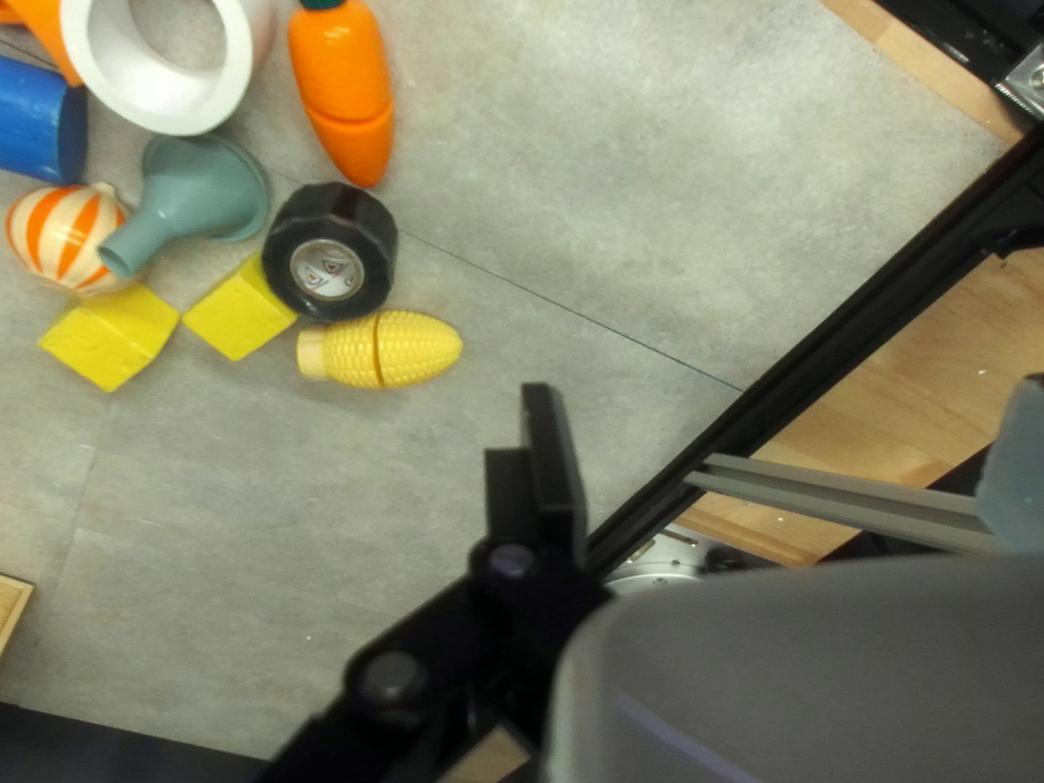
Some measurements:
### Please work out how wide the black tape roll is. Roughly is fine.
Something like 2 inches.

### Which is further into the scene, the orange toy carrot at (333, 31) or the black tape roll?
The black tape roll is the more distant one.

